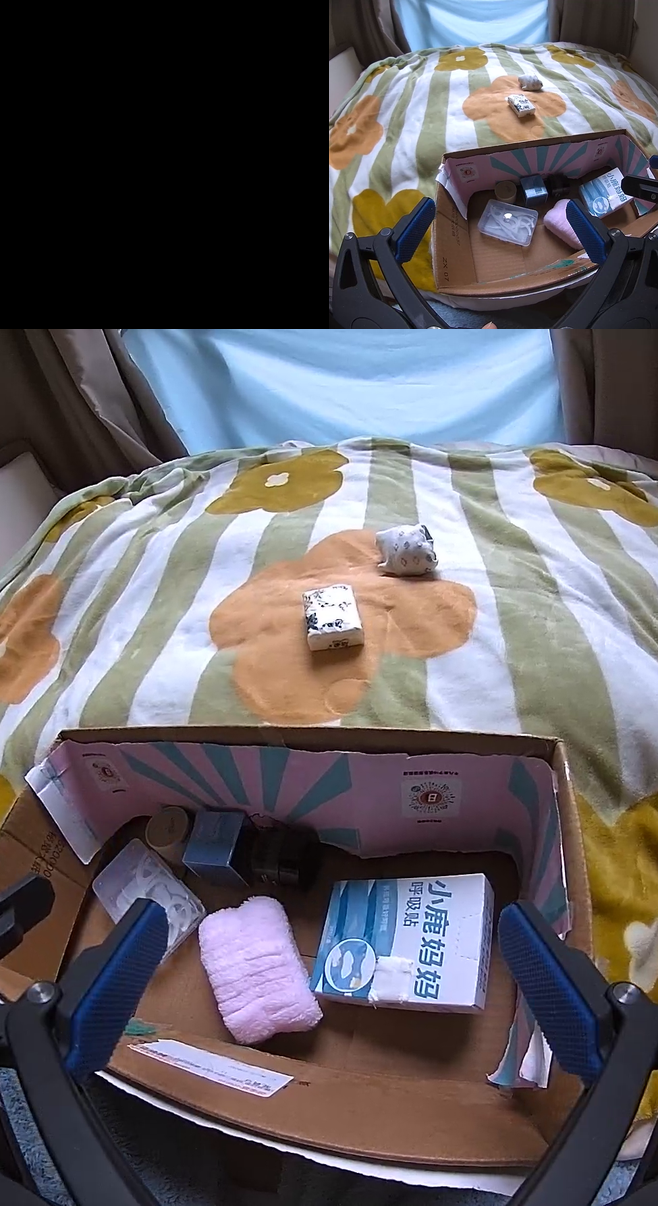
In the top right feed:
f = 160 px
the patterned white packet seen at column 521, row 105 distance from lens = 35.3 centimetres
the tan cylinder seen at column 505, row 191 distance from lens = 24.6 centimetres
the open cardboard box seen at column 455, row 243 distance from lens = 16.9 centimetres
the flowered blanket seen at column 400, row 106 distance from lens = 42.5 centimetres
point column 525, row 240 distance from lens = 20.8 centimetres
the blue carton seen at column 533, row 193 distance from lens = 23.0 centimetres
